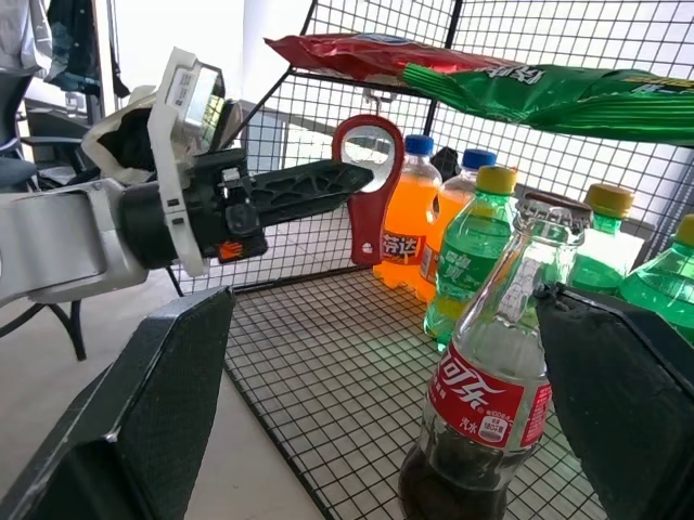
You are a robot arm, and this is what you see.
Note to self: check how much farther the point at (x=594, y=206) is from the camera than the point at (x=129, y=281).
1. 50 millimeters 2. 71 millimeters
2
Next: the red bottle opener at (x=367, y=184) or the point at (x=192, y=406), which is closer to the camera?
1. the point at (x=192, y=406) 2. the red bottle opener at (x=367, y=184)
1
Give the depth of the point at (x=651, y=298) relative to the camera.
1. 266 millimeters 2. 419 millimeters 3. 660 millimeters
1
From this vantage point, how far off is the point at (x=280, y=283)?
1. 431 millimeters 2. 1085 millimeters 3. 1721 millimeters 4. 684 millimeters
1
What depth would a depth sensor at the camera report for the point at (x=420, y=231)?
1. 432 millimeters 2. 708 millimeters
1
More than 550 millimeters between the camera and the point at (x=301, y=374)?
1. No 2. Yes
1
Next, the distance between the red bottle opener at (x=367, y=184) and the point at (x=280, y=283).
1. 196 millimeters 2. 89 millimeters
1
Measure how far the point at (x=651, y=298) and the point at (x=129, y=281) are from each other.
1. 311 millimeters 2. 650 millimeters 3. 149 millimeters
1
